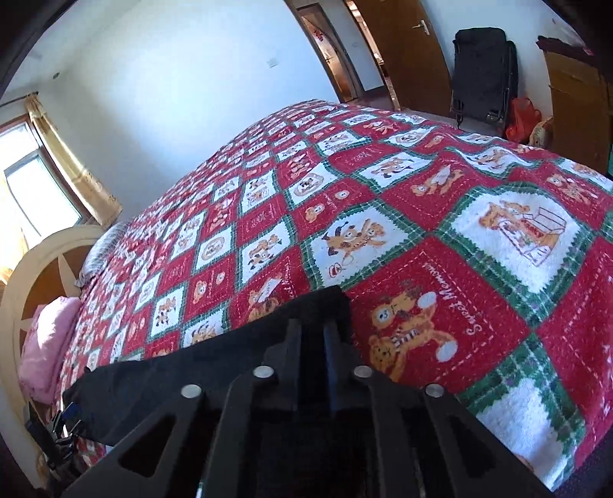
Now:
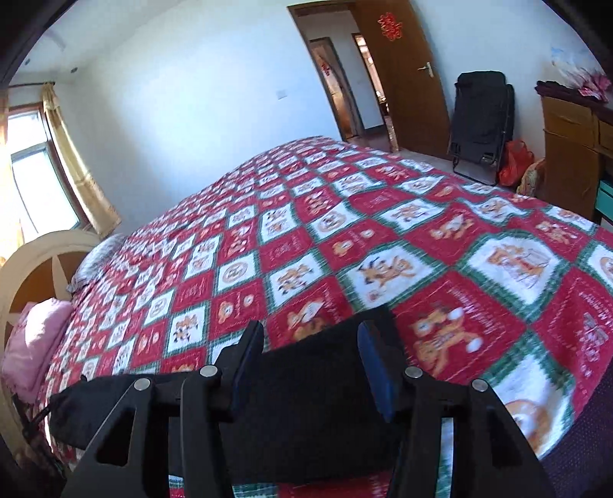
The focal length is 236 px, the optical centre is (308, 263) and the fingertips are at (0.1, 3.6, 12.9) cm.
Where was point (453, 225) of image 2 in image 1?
[439, 178]
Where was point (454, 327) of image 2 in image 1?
[423, 320]
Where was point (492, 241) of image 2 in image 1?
[487, 196]
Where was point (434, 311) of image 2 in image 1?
[400, 294]
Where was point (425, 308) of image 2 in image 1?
[390, 288]
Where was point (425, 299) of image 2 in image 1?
[391, 276]
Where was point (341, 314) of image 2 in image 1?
[297, 292]
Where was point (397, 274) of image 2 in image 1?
[365, 242]
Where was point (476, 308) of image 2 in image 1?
[457, 293]
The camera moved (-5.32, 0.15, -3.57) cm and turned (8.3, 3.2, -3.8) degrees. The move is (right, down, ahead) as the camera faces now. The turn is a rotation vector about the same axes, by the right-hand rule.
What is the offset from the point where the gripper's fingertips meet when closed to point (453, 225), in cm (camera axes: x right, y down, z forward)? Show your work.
Same point in image 1: (439, 178)
Lens distortion: too large to triangulate
Depth ≈ 23.2 cm
Right of the camera ≈ 16.5 cm
Down from the camera ≈ -4.4 cm
From the fingertips = (right, down, depth) − fingertips = (16.5, -4.4, 23.2) − (0.1, 3.6, 12.9) = (16.4, -8.0, 10.3) cm
Between the fingers? no
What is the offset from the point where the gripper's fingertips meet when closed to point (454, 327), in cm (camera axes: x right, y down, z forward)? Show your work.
Same point in image 1: (423, 320)
Lens distortion: too large to triangulate
Depth ≈ 13.6 cm
Right of the camera ≈ 10.1 cm
Down from the camera ≈ 4.4 cm
From the fingertips = (right, down, depth) − fingertips = (10.1, 4.4, 13.6) − (0.1, 3.6, 12.9) = (10.0, 0.8, 0.7) cm
Between the fingers? no
